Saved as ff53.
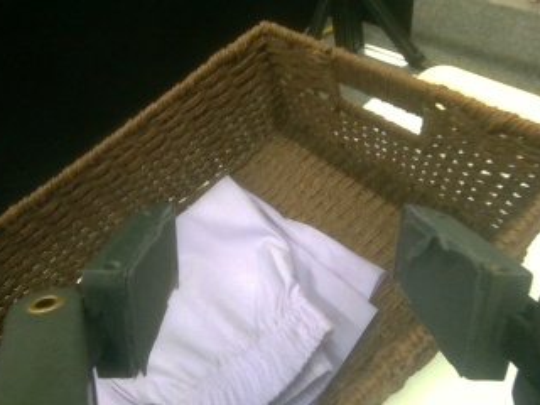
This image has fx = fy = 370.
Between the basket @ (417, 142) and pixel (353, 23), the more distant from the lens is pixel (353, 23).
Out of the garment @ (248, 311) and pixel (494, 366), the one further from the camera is the garment @ (248, 311).
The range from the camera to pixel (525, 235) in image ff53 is 0.17m.
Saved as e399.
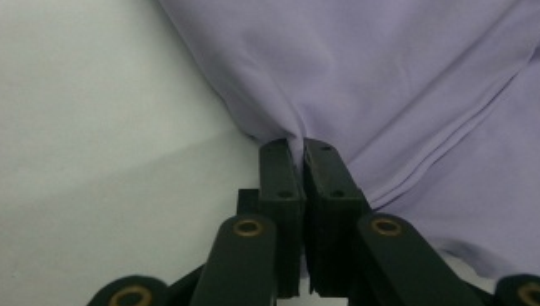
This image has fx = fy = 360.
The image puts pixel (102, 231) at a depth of 0.10m.
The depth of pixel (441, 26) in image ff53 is 1.44m.
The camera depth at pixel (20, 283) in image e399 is 0.10m.
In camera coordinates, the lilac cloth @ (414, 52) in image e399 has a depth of 0.14m.
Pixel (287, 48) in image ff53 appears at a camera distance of 0.32m.
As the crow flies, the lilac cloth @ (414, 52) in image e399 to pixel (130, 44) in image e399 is 0.10m.
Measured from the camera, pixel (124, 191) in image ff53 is 0.32m away.
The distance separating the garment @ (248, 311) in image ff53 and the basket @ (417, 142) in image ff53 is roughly 0.18m.
